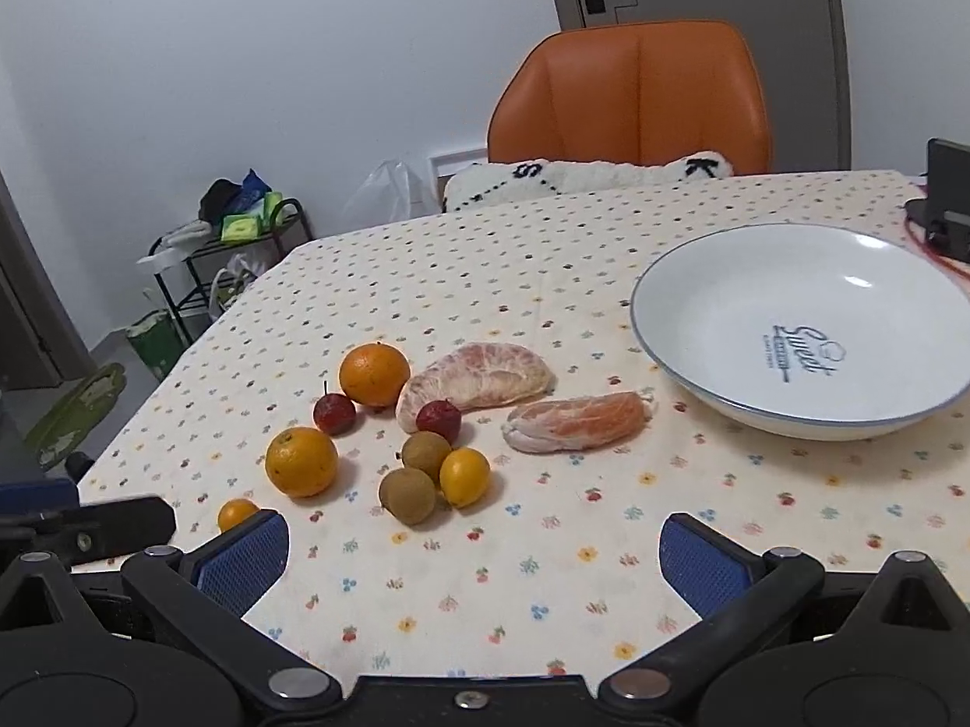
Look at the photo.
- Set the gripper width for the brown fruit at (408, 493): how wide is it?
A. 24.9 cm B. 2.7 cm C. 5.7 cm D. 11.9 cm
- B. 2.7 cm
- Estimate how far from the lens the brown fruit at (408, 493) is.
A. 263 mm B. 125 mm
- A. 263 mm
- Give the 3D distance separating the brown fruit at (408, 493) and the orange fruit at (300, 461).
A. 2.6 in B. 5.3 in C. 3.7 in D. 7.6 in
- A. 2.6 in
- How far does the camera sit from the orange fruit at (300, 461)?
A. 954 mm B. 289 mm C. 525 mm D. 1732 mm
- B. 289 mm
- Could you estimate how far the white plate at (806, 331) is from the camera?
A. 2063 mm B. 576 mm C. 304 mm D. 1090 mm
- C. 304 mm
